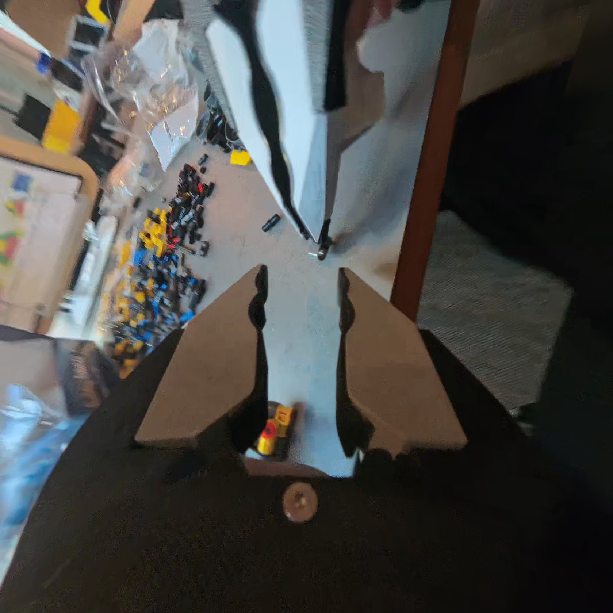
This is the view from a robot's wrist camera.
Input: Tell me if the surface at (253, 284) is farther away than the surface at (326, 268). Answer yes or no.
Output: No
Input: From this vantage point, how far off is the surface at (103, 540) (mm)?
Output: 46
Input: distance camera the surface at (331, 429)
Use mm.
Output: 150
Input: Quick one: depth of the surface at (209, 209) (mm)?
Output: 299
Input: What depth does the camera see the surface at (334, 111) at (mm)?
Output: 108
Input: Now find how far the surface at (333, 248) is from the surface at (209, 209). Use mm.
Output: 185
